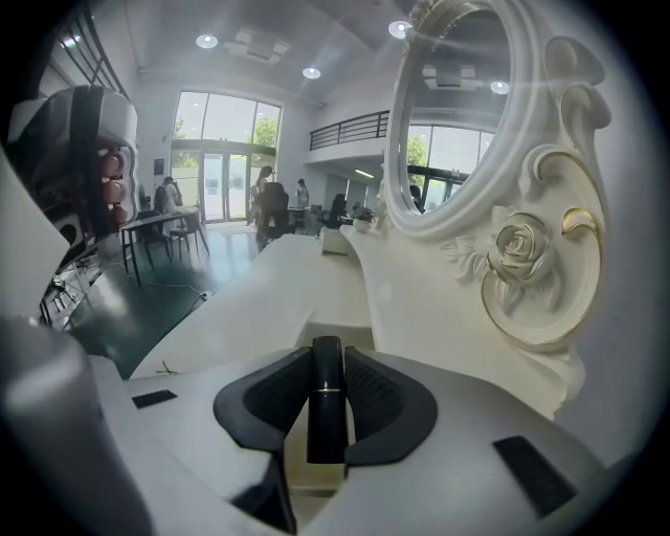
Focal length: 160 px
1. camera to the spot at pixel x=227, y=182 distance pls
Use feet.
12.7 ft or so.
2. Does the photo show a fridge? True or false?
false
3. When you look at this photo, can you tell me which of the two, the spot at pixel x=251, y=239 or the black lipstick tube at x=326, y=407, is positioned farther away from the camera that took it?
The spot at pixel x=251, y=239 is the more distant one.
